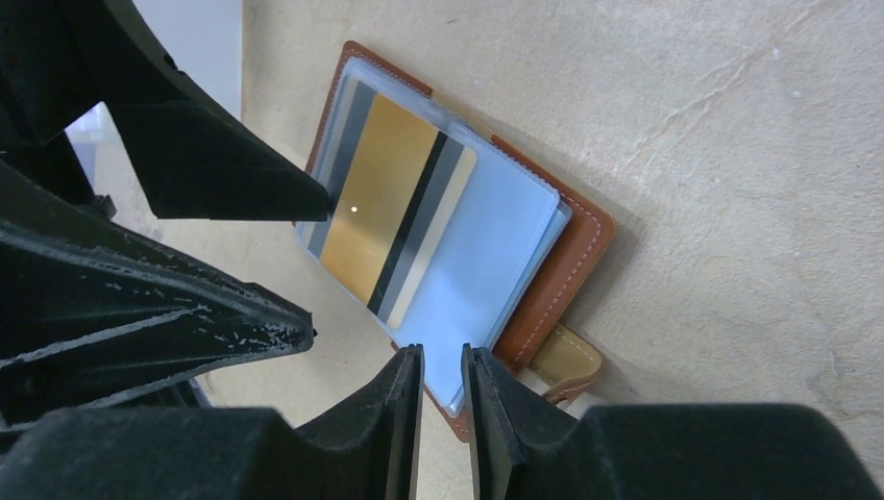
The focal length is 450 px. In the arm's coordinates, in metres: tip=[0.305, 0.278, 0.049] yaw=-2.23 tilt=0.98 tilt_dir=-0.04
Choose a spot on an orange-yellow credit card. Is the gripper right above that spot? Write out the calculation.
Orange-yellow credit card: at (394, 169)
Spot straight below the gripper: (476, 327)
Gap right in the picture: about -0.040 m
Gap up in the picture: about 0.059 m
Picture right, in the arm's axes = (cos(yaw), sin(yaw)) = (cos(-2.23), sin(-2.23)) = (-0.612, -0.790)
Picture up, in the arm's axes = (-sin(yaw), cos(yaw)) = (0.790, -0.612)
Move = gap right * picture right + gap up * picture up = -0.040 * (-0.612, -0.790) + 0.059 * (0.790, -0.612) = (0.071, -0.005) m
New position = tip + move = (0.305, 0.278) + (0.071, -0.005) = (0.376, 0.273) m
Distance to move = sqrt(0.071^2 + (-0.005)^2) = 0.071 m
Lined up (within 0.02 m)? 0.071 >= 0.02, so no
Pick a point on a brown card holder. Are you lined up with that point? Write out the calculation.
Brown card holder: at (538, 343)
Spot straight below the gripper: (476, 327)
Gap right in the picture: about 0.022 m
Gap up in the picture: about -0.003 m
Picture right, in the arm's axes = (cos(yaw), sin(yaw)) = (cos(-2.23), sin(-2.23)) = (-0.612, -0.790)
Picture up, in the arm's axes = (-sin(yaw), cos(yaw)) = (0.790, -0.612)
Move = gap right * picture right + gap up * picture up = 0.022 * (-0.612, -0.790) + (-0.003) * (0.790, -0.612) = (-0.016, -0.016) m
New position = tip + move = (0.305, 0.278) + (-0.016, -0.016) = (0.289, 0.262) m
Distance to move = sqrt((-0.016)^2 + (-0.016)^2) = 0.023 m
Lined up (within 0.02 m)? 0.023 >= 0.02, so no
